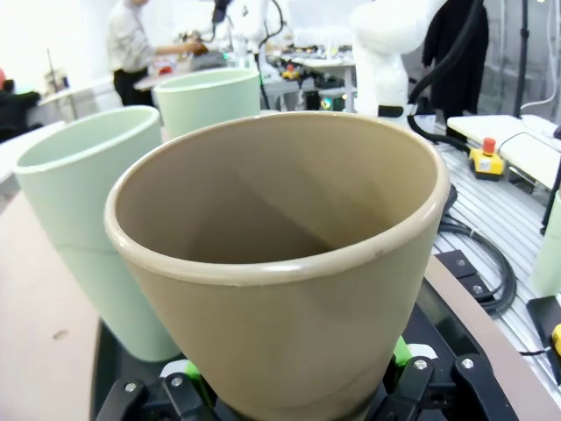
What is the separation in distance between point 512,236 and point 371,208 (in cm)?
58.9

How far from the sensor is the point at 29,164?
0.137 meters

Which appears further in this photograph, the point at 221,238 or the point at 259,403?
the point at 221,238

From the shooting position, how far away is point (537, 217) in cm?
54.6

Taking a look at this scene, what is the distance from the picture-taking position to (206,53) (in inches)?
75.81

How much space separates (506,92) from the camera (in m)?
2.383

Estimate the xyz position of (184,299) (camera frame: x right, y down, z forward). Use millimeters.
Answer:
(-17, 15, 54)

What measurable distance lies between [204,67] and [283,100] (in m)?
0.592

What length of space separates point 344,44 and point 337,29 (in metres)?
0.112

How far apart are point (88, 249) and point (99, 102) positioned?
370.9 centimetres

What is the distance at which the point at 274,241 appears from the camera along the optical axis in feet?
0.396

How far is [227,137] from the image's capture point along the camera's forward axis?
0.102m

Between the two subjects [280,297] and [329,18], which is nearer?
[280,297]

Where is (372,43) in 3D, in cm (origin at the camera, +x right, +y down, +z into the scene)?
(17.9, -33.1, 53.5)

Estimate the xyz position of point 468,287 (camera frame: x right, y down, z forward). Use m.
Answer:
(0.279, 0.105, 0.406)

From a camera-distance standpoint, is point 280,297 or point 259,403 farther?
point 259,403

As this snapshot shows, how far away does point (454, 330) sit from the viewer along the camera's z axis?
197 mm

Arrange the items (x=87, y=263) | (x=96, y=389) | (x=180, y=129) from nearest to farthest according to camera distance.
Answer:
1. (x=87, y=263)
2. (x=96, y=389)
3. (x=180, y=129)

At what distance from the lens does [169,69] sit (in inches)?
75.03

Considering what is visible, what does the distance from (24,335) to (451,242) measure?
63.1cm

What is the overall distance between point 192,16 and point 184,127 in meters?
4.608

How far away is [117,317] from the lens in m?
0.171

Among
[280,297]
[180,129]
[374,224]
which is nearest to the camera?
[280,297]
